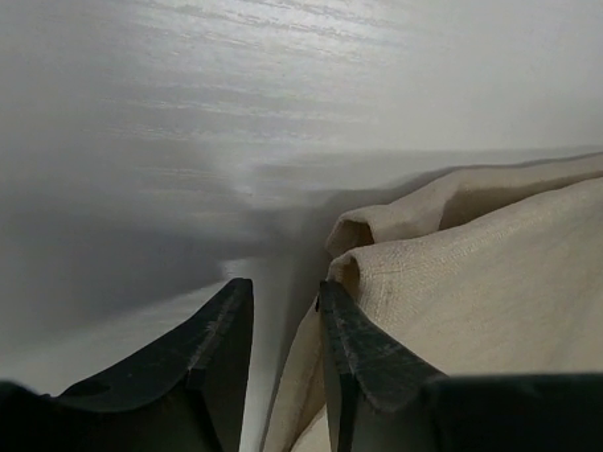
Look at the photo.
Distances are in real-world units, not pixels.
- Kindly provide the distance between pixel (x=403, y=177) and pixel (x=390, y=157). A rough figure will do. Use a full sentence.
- Measured point to point, pixel (x=403, y=177) and pixel (x=390, y=157) are 1 cm apart.
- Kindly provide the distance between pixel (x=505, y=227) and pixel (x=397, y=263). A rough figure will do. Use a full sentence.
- Measured point to point, pixel (x=505, y=227) and pixel (x=397, y=263) are 6 cm apart.
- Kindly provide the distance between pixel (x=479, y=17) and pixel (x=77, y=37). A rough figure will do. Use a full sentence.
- Measured point to point, pixel (x=479, y=17) and pixel (x=77, y=37) are 12 cm apart.
